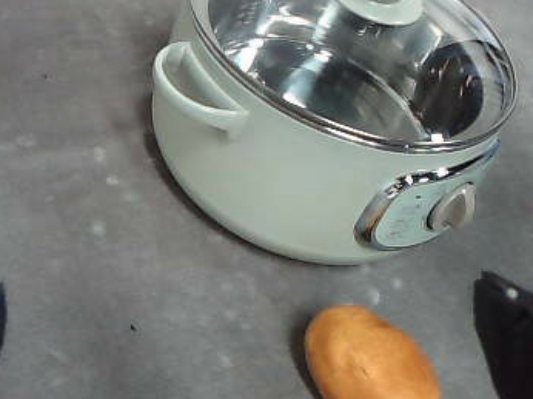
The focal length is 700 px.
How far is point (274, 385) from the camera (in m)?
0.43
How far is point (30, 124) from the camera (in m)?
0.53
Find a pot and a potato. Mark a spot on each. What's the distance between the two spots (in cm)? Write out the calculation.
Pot: pixel (261, 174), depth ≈ 43.8 cm
Potato: pixel (370, 376), depth ≈ 39.6 cm
Offset in the image plane ≈ 12.8 cm
Depth offset = 43.8 - 39.6 = 4.2 cm
Straight-line distance = √(offset in the image plane² + depth offset²) = √(12.8² + 4.2²) = 13.5 cm
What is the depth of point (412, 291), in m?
0.52
